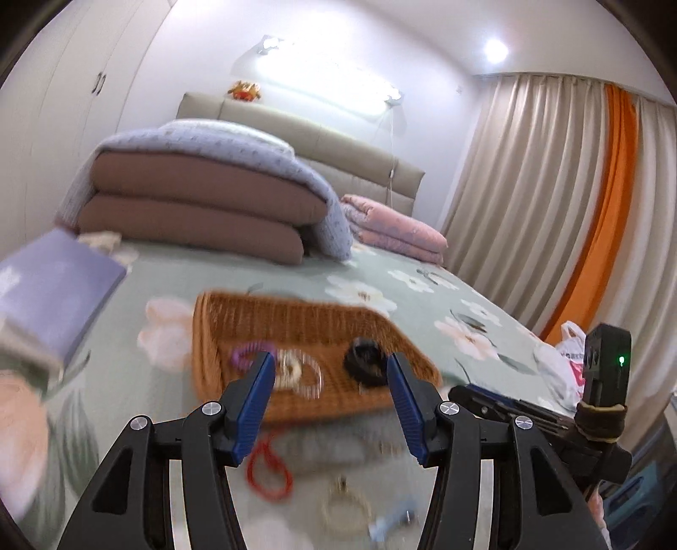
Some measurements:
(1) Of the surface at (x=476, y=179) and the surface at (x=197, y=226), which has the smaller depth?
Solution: The surface at (x=197, y=226)
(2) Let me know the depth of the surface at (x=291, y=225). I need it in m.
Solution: Roughly 0.70 m
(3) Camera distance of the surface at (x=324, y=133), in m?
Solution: Roughly 1.55 m
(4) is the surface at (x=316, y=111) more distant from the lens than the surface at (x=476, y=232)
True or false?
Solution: False
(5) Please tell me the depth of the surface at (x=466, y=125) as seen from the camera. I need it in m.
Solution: Roughly 1.98 m
